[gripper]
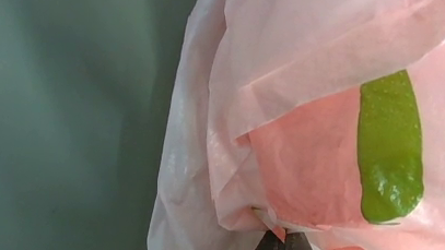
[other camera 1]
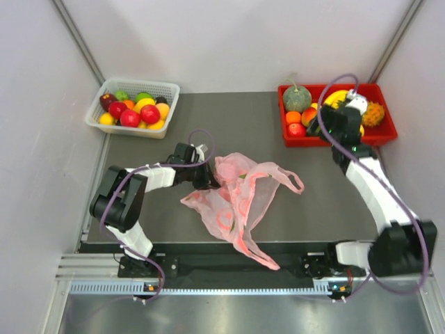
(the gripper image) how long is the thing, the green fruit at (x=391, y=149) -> About 52 millimetres
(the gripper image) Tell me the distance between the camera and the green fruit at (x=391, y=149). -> About 152 millimetres
